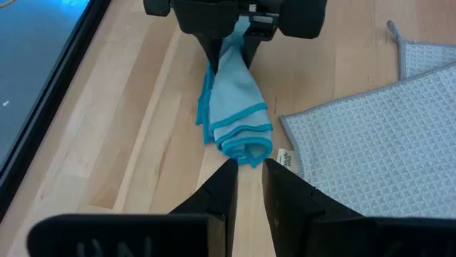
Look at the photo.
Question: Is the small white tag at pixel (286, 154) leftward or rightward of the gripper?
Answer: right

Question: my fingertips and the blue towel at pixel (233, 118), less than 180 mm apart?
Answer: Yes

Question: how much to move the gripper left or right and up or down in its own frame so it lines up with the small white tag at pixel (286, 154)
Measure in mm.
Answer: right: 49 / down: 52

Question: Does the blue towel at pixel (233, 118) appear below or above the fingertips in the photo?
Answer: Above

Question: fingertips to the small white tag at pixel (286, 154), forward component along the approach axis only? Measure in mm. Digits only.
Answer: 127

